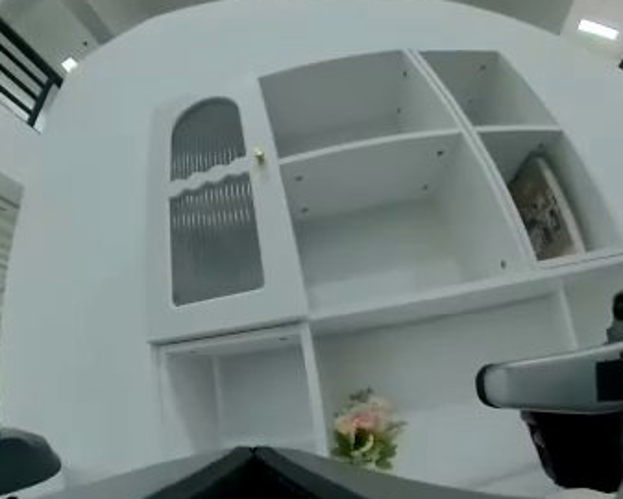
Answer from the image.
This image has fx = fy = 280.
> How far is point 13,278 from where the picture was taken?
~0.870m
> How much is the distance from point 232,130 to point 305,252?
~0.352m
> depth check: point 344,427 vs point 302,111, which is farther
point 302,111
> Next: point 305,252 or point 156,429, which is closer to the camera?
point 156,429
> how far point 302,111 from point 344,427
~0.826m
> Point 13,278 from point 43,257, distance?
~0.266m
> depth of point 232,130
~0.606m
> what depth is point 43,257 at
~0.878m
